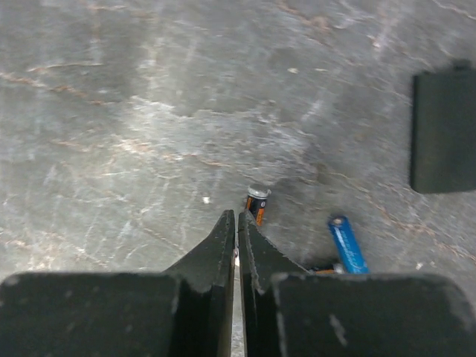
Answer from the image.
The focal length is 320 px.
Operator: How far across, left or right, is the bright blue battery located at x=349, y=253 from the jaws (cm)? Just the number. Count right as positive.
Robot: 5.6
Operator: Need to know: does aligning with the thin black cylindrical battery located at x=258, y=191 require a leftward move of the jaws?
Robot: no
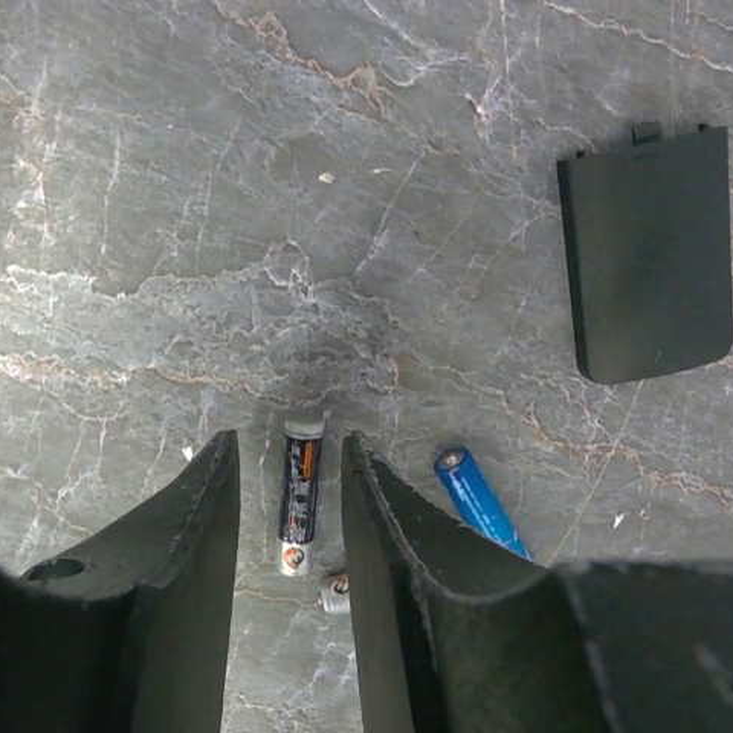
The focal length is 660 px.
Operator: How far across, left or right, is the bright blue battery located at x=478, y=504 from the jaws (cm)? Just the number. Positive means right.
Robot: 4.7
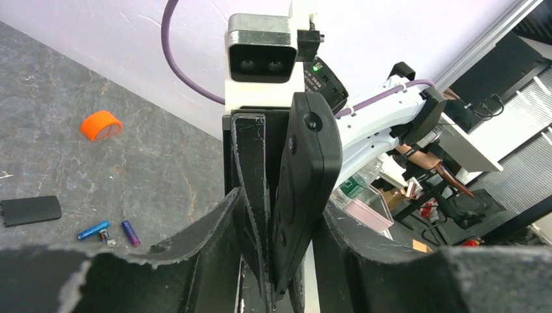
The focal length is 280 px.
Operator: How far across, left or right, is the purple battery located at x=127, y=227 from the jaws (cm)? Just the number. Positive means right.
Robot: -23.0
